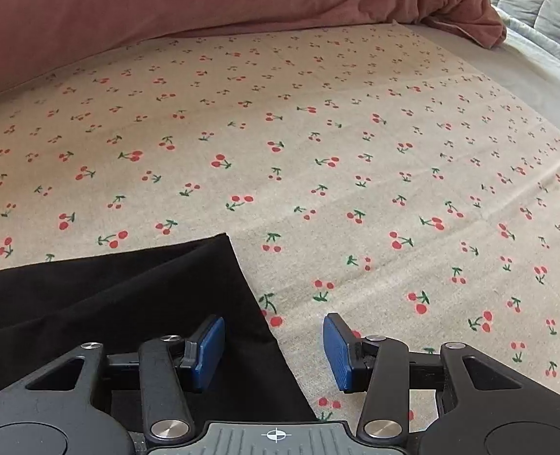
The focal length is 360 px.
how far is it the point at (528, 79) to the point at (449, 141)
(in mm) Reply in plain English.
Estimated: 413 millimetres.
Which of the point at (449, 141) or the point at (539, 337) is the shorter distance from the camera? Reply in plain English.
I'd say the point at (539, 337).
The point at (192, 225) vs the point at (365, 350): how much deeper into the scene is the first? (in mm) Reply in plain English.
The point at (192, 225) is farther by 100 millimetres.
More than 400 millimetres between the camera and the point at (528, 79)? Write 1 for yes and 0 for no.
1
The point at (365, 350) to the point at (198, 110), how far? (in mm) Reply in plain English.
I'd say 253 millimetres.
Which is closer to the camera if you compare the point at (361, 198) and the point at (198, 110)? Reply in plain English.
The nearer one is the point at (361, 198).
